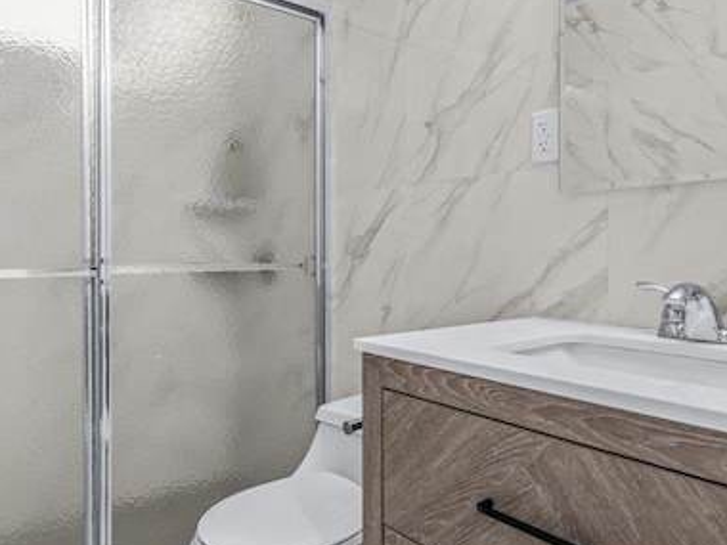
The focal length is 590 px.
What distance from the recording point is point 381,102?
1926mm

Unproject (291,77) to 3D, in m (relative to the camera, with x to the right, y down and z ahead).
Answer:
(-0.26, -0.70, 2.10)

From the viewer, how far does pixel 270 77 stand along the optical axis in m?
2.04

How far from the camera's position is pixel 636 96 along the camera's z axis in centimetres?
126

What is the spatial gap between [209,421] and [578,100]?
1.44 metres

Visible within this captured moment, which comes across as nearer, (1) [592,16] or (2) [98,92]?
(1) [592,16]

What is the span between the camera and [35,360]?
158 centimetres

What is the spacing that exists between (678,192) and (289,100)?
135 cm

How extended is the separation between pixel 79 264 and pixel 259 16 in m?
1.02

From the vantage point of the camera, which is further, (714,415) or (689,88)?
(689,88)

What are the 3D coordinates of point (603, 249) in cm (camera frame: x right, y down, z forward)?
(53, -5, 131)

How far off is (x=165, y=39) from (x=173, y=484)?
54.1 inches

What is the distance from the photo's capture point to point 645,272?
124 centimetres

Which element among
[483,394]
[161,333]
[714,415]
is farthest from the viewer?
[161,333]

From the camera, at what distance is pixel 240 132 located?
6.41 ft

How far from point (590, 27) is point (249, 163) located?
3.67 feet

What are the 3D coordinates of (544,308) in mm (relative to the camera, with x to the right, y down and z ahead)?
(436, 87, 1429)

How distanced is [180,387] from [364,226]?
79 centimetres

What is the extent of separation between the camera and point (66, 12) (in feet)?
5.26

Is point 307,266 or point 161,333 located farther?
point 307,266

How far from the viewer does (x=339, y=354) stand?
2.14 meters

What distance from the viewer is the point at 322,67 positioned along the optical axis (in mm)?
2175

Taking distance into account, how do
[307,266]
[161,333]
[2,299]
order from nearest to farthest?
[2,299], [161,333], [307,266]
